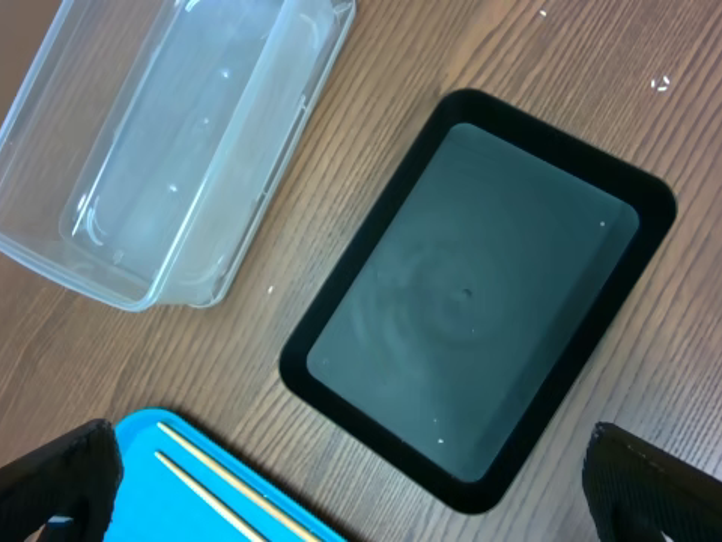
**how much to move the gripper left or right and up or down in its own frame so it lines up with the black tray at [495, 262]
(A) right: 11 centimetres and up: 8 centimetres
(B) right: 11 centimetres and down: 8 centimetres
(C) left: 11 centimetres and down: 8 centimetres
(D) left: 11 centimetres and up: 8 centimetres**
B

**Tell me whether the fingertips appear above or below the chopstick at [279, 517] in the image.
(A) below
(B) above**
B

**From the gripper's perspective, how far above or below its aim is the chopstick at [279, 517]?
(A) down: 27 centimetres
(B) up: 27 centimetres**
A

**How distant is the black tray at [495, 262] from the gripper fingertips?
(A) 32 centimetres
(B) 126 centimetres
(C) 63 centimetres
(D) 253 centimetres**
A

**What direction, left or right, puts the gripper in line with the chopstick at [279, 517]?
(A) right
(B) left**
B

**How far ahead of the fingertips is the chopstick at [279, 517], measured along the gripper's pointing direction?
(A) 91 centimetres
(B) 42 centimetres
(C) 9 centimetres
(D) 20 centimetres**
D

